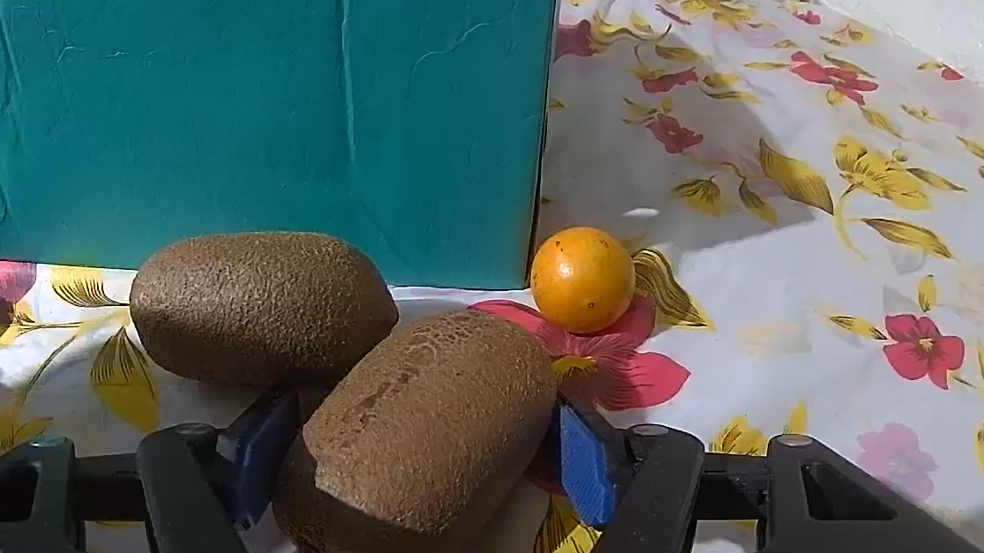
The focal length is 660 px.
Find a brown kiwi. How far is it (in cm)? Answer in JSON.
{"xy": [392, 477], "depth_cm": 10.3}
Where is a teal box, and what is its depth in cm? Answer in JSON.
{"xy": [98, 83], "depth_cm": 16.4}
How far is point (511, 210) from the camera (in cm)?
18.3
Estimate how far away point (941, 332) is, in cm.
18.2
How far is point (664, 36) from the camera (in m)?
0.397
